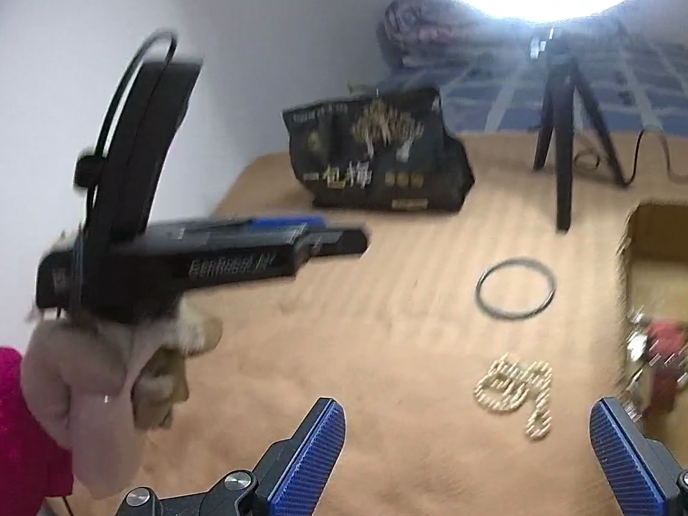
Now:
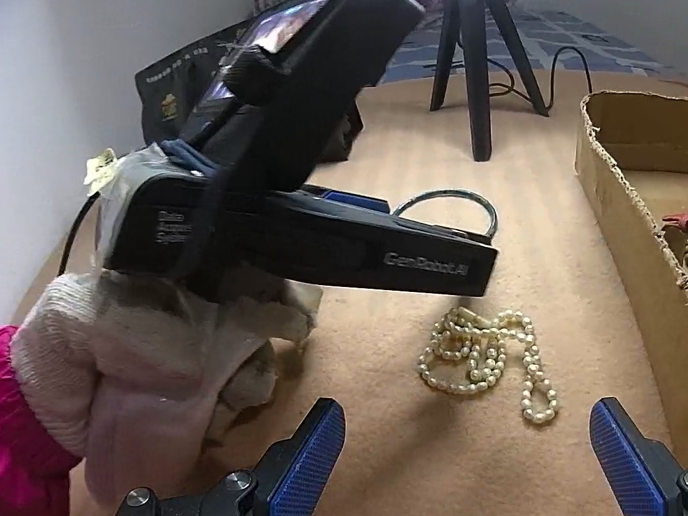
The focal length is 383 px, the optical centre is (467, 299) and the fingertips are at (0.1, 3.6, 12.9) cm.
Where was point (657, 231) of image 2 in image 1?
[631, 334]
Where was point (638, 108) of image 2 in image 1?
[678, 217]
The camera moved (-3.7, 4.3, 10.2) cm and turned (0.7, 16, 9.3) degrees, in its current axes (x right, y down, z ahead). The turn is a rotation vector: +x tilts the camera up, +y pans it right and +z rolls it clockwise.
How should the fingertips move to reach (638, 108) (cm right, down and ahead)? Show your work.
In image 1: (678, 217)
Lens distortion: too large to triangulate
Estimated depth ≈ 22.8 cm
Right of the camera ≈ 12.2 cm
Down from the camera ≈ -13.6 cm
Offset = (right, down, depth) - fingertips = (12.2, -13.6, 22.8) - (0.1, 3.6, 12.9) = (12.1, -17.2, 9.9) cm
Would the fingertips close on that exact spot? no
